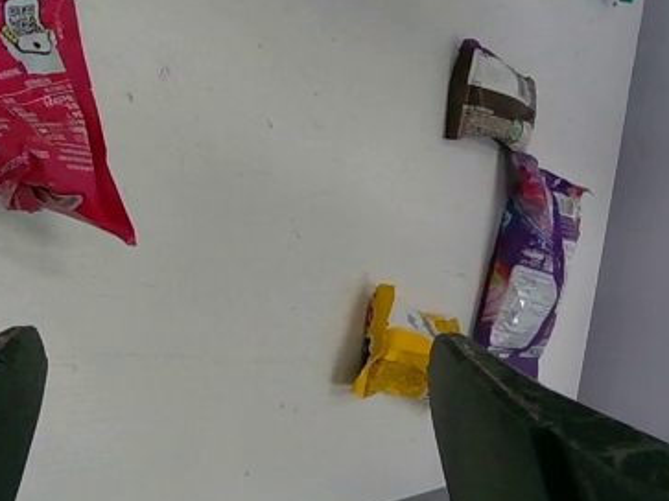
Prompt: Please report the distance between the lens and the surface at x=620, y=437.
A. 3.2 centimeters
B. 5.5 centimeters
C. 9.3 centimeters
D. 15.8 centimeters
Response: C.

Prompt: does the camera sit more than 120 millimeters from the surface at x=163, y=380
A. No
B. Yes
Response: B.

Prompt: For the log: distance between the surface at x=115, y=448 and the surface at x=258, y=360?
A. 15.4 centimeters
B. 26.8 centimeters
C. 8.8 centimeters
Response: C.

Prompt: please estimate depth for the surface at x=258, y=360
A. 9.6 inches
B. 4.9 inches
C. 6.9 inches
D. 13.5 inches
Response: D.

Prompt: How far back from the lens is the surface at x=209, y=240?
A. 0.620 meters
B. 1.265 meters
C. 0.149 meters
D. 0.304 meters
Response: D.

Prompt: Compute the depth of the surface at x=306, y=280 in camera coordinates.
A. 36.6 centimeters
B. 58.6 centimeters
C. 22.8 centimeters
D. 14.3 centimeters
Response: A.

